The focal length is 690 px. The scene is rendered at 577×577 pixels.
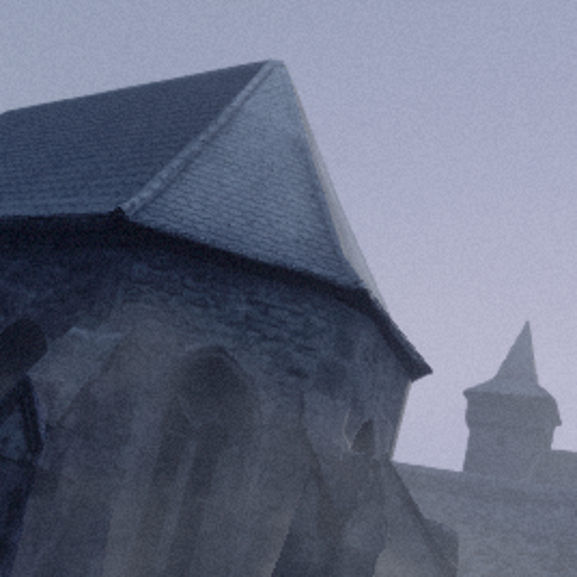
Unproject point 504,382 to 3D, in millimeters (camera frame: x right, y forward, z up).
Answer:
(11278, 38138, -5207)

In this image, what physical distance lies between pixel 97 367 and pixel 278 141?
194 inches

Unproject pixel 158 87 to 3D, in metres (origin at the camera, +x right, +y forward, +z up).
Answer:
(-2.45, 13.10, 3.57)

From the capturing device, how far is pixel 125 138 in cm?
1065

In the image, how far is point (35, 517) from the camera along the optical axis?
5805 mm

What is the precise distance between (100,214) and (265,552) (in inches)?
161

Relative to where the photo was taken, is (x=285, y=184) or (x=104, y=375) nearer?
(x=104, y=375)

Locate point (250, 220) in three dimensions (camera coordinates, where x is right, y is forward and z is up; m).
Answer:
(-0.50, 8.59, 0.77)

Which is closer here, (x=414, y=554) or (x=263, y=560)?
(x=263, y=560)

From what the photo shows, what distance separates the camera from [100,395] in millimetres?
6881

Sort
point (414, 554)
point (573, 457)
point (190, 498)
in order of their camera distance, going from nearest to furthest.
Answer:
point (190, 498) < point (414, 554) < point (573, 457)

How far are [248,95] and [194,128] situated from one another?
1270 mm

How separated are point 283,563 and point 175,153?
5.36 meters

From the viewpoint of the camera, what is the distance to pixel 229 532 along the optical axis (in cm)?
704

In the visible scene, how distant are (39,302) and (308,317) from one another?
322 centimetres

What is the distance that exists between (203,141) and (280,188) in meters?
1.25

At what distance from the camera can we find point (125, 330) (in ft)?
24.1

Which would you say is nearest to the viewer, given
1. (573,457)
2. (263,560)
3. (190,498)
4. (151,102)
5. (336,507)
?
(336,507)

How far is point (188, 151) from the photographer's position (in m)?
9.28

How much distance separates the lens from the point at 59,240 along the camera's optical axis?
322 inches

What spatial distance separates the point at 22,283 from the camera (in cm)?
831

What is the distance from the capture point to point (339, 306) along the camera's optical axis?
8.14m

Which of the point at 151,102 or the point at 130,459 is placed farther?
the point at 151,102
